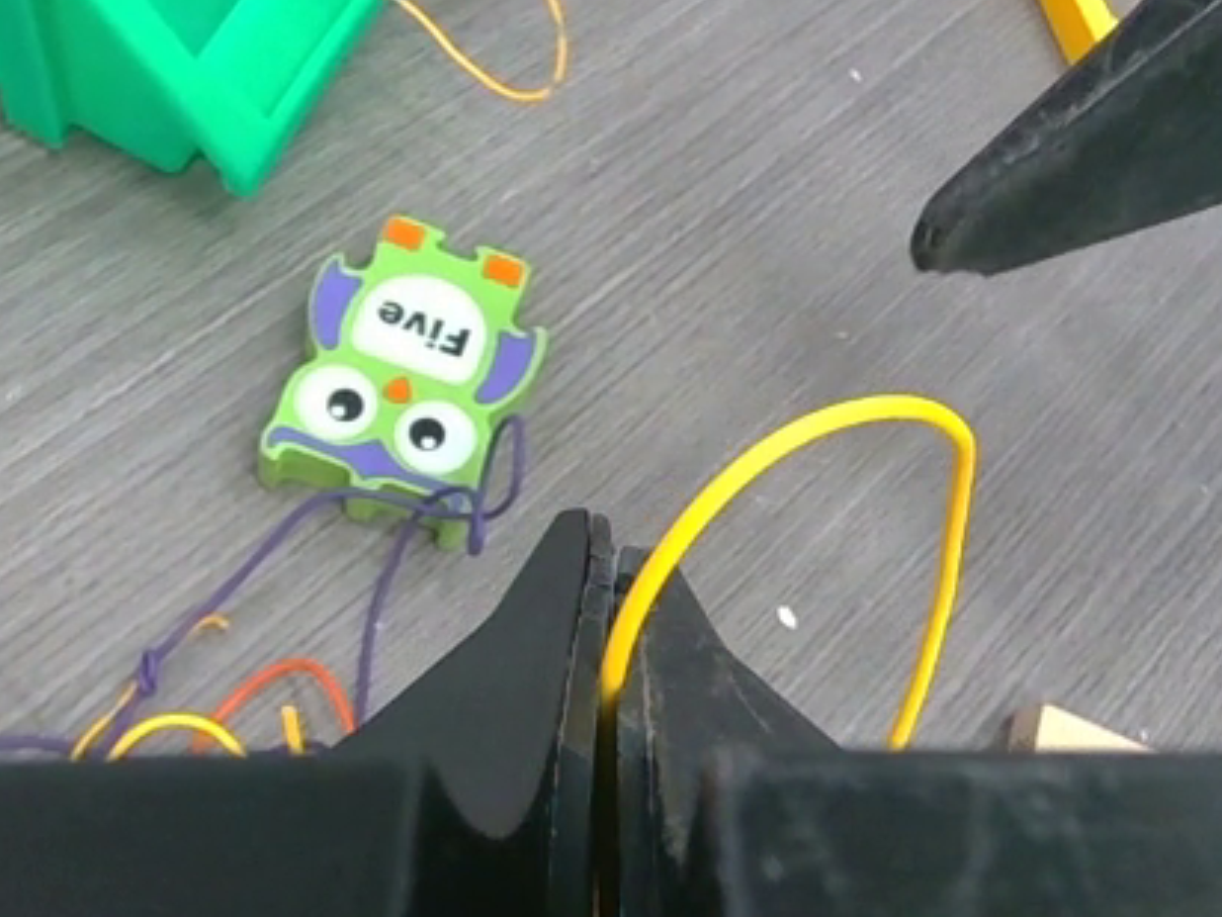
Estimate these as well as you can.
**If the image centre were the origin and the x-axis pointed left, would the green toy's x value be positive or negative? Return JSON.**
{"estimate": "positive"}

**If the green toy were pushed to the left in the image, would it end up nearer the photo's centre? Return JSON.**
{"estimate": "no"}

